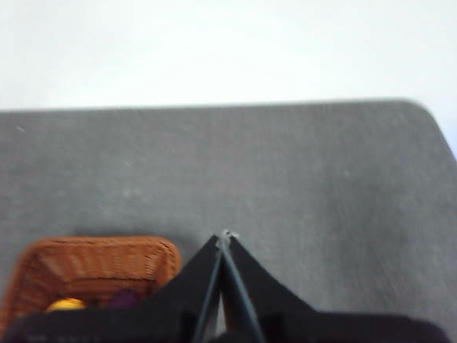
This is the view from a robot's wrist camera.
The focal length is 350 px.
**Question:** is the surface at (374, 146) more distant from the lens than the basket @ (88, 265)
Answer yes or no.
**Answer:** yes

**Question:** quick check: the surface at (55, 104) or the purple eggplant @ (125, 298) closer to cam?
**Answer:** the purple eggplant @ (125, 298)

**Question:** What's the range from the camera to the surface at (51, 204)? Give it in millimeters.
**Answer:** 542 mm

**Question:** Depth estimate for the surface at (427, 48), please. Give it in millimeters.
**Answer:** 556 mm

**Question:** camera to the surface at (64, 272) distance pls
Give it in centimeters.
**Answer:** 44.9 cm

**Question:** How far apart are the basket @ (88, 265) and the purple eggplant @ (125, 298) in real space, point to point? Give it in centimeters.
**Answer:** 7.8 cm

